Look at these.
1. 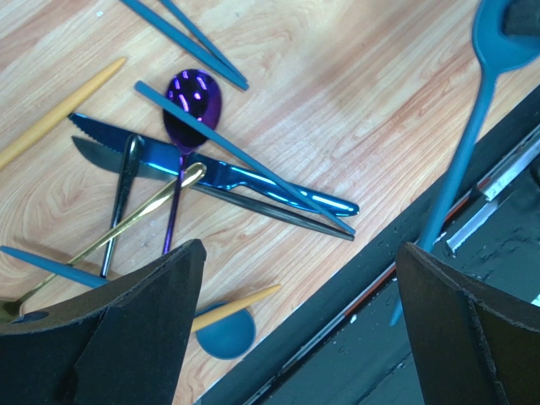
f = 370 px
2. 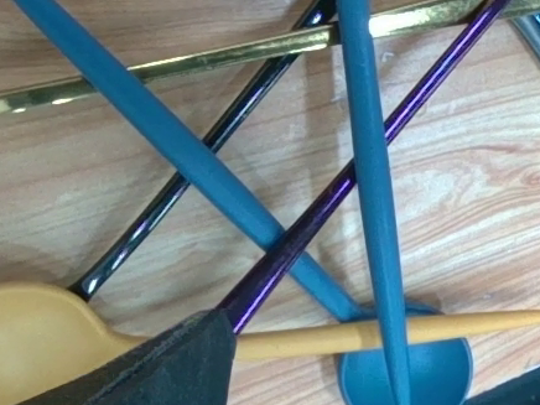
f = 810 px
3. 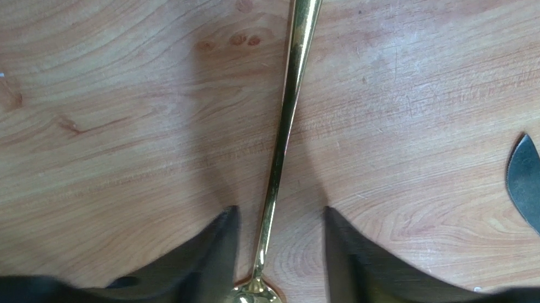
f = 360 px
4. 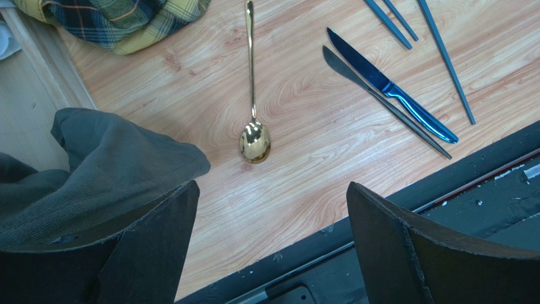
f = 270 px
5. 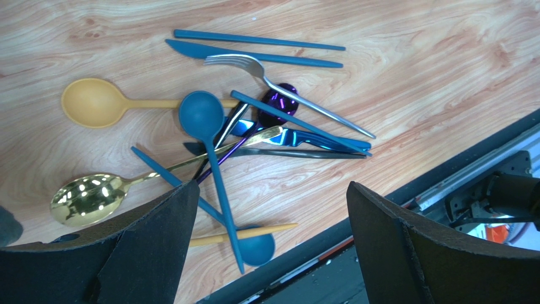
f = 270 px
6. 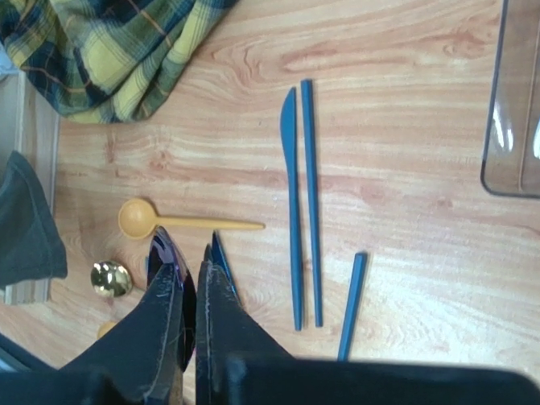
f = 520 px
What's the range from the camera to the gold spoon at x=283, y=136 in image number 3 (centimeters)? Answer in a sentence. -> It's about 13.7cm away.
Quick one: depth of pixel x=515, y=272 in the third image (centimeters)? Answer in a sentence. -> It's 16.6cm away.
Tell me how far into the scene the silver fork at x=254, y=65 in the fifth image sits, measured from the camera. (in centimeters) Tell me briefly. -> Around 26.7cm.
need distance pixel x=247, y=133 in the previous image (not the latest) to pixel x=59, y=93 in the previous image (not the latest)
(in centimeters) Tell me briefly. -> About 16.5cm, straight-line.
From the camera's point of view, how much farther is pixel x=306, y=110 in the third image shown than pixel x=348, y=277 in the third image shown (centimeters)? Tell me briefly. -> About 4.9cm further away.
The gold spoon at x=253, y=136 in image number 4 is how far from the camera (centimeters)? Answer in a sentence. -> I'd say 33.9cm.
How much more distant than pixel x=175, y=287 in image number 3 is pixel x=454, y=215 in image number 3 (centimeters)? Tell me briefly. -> by 8.4cm
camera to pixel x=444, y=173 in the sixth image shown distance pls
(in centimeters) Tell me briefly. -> Roughly 35.0cm.
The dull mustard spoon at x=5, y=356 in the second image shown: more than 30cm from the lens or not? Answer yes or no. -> no
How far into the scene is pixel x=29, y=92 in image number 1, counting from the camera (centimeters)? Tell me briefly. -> 25.1cm or so.
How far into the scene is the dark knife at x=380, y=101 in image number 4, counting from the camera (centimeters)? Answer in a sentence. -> The dark knife at x=380, y=101 in image number 4 sits about 34.6cm away.
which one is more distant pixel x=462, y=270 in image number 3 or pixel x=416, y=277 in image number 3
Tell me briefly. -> pixel x=462, y=270 in image number 3
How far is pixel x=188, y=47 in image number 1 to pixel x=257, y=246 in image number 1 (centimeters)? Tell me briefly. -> Around 14.9cm.
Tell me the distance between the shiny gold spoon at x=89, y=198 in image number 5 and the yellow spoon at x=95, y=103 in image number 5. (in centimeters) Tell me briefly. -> Just about 7.8cm.
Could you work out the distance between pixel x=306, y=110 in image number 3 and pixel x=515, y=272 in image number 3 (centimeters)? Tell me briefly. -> Straight line: 13.5cm.
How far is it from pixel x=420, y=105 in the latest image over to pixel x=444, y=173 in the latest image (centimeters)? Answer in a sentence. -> That's roughly 4.9cm.
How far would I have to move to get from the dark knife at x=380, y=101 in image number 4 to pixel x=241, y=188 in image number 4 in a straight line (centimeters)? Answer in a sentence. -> The distance is about 21.0cm.
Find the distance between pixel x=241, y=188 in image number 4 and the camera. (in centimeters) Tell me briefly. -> 35.9cm from the camera.
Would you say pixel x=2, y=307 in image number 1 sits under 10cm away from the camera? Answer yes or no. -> no
